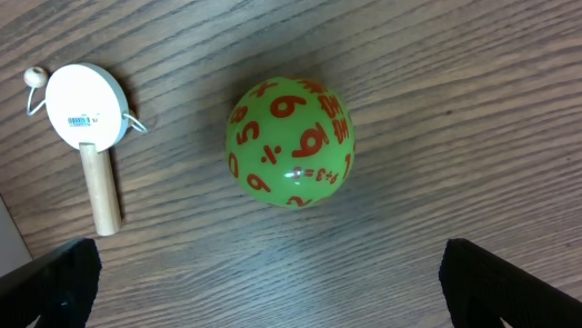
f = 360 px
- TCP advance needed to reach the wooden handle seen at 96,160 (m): 0.11
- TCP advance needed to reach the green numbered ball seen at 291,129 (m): 0.07
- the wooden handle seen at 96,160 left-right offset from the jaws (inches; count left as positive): 4
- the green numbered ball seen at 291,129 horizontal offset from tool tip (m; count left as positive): -0.01
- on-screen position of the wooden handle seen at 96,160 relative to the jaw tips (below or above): above
